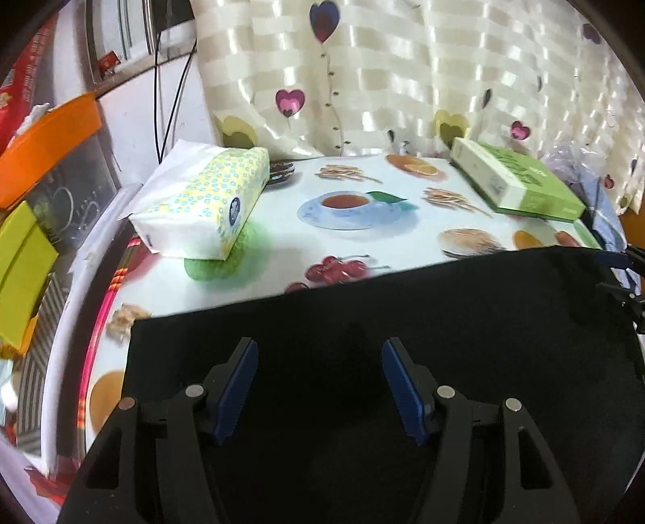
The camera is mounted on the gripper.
the surface at (404, 234) depth value: 9 inches
farther from viewpoint the pants at (443, 314) vs the surface at (211, 413): The pants at (443, 314)
sensor-to-surface at (481, 214) distance: 10 inches
far object the surface at (327, 416) vs the surface at (226, 145): The surface at (226, 145)
the surface at (325, 323) depth (from camera): 7 inches
measured depth of the surface at (455, 259): 8 inches
the surface at (226, 145) to the pants at (443, 314) dist: 12 inches
